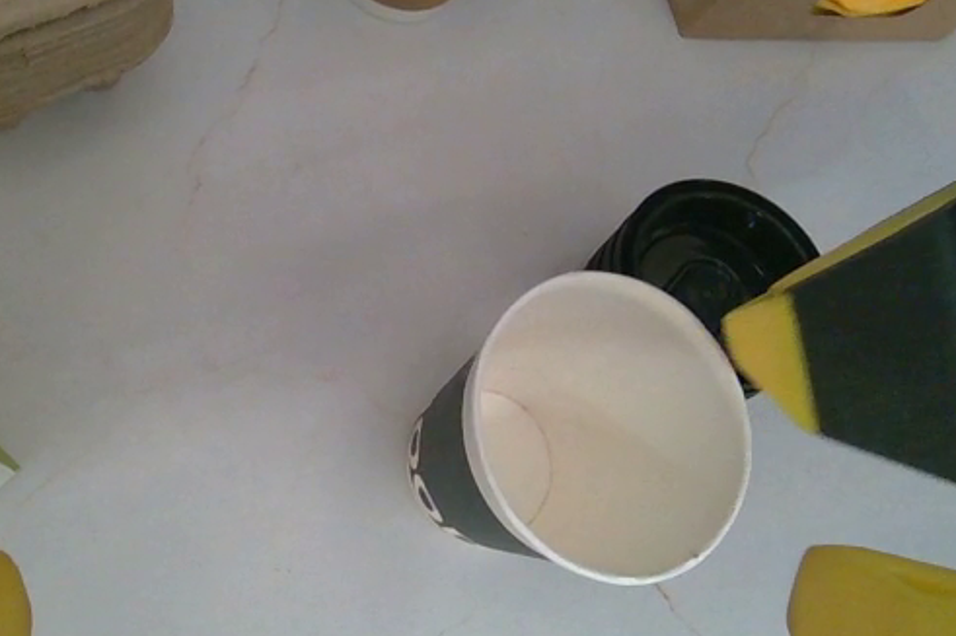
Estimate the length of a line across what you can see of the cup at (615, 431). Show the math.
Actual span ≈ 8.7 cm
Endpoints: (477, 354), (742, 501)
Apparent span = √((742 − 477)² + (501 − 354)²) = 303 px
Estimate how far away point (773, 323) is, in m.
0.18
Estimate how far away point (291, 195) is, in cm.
33.0
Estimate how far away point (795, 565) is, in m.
0.34
